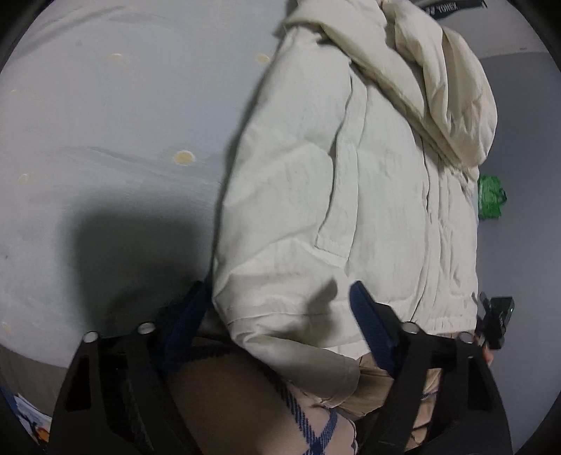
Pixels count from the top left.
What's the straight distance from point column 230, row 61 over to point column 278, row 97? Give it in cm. around 6.2 centimeters
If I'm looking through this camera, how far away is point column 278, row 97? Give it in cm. around 12.4 centimeters
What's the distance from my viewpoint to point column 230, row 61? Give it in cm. around 13.1 centimeters
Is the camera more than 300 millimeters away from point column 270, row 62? no
